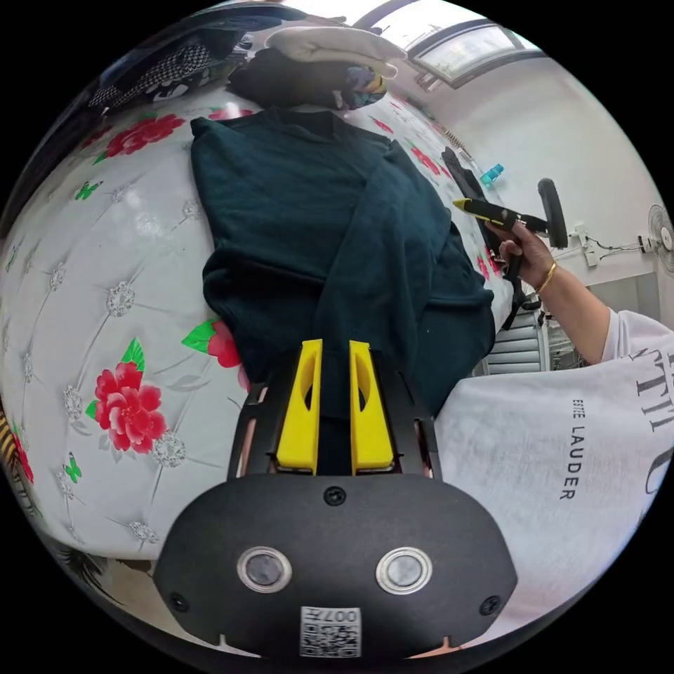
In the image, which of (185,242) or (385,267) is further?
(385,267)

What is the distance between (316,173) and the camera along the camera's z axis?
21.8cm

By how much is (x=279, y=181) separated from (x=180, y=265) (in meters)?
0.153

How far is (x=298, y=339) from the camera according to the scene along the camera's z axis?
185 millimetres

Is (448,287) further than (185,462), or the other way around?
(448,287)

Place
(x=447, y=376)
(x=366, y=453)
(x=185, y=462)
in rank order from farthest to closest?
(x=447, y=376) > (x=185, y=462) > (x=366, y=453)

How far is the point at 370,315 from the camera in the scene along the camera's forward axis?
0.221 m

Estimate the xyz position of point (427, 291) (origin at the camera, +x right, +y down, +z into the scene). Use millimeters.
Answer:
(135, -77, 277)

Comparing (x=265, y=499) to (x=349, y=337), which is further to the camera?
(x=349, y=337)

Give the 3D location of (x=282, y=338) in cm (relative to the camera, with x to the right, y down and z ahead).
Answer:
(-5.2, -0.4, 17.8)

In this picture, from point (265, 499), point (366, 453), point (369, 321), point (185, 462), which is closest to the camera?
point (265, 499)

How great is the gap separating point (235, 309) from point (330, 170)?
253 millimetres

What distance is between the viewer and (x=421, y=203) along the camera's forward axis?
32.6 centimetres

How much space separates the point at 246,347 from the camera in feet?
0.515

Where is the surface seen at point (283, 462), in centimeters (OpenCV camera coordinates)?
(-2.0, 4.2, 6.1)

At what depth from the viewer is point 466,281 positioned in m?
0.367

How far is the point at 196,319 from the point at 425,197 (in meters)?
0.476

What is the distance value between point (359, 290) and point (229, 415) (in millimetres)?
184

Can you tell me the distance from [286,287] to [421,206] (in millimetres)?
343

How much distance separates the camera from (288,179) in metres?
0.194

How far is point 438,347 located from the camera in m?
0.283

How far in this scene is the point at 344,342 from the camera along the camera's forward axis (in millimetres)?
200

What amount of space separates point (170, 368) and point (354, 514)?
6.99 inches
